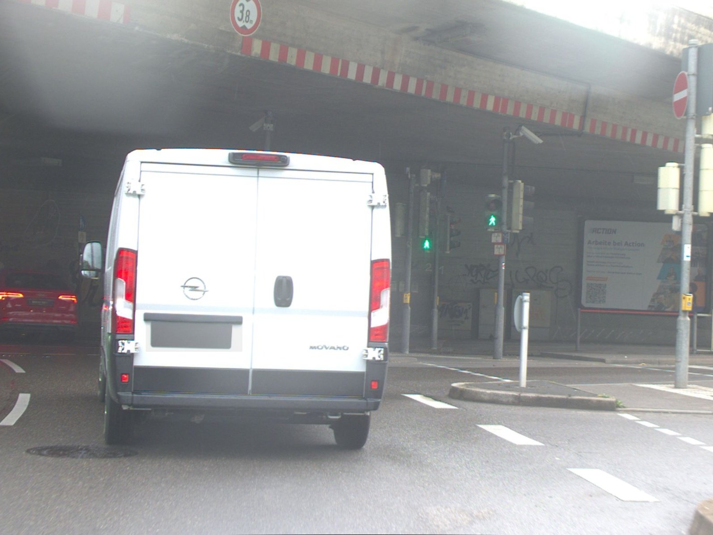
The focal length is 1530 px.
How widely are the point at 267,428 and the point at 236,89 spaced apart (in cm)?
1372

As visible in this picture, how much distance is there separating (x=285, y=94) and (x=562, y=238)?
830 inches

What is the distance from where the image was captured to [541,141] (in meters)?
29.5

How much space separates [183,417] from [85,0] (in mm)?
9372

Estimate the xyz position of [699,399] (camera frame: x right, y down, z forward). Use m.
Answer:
(3.91, 1.50, 17.43)

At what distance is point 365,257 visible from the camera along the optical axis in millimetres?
10693

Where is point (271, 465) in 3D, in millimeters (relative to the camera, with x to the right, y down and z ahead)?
(-595, 1374, 10665)

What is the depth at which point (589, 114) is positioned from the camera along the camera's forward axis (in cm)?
2664

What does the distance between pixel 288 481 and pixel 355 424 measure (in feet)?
2.22

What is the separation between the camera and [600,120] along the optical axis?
27007mm

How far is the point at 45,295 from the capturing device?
93.1 feet

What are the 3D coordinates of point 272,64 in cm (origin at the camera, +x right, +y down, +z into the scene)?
(-116, -278, 2107)

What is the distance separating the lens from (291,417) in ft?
34.8

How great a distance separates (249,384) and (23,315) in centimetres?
1845

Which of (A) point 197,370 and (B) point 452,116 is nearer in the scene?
(A) point 197,370

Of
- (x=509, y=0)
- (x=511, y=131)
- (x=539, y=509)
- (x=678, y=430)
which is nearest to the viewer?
(x=539, y=509)

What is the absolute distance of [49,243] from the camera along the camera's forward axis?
46.3 meters

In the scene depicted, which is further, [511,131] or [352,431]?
[511,131]

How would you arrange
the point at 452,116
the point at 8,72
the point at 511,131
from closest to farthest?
the point at 8,72 < the point at 452,116 < the point at 511,131

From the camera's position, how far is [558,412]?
15.7 metres

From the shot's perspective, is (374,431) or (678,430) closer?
(374,431)

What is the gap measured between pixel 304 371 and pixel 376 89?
513 inches

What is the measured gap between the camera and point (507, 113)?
25168 millimetres
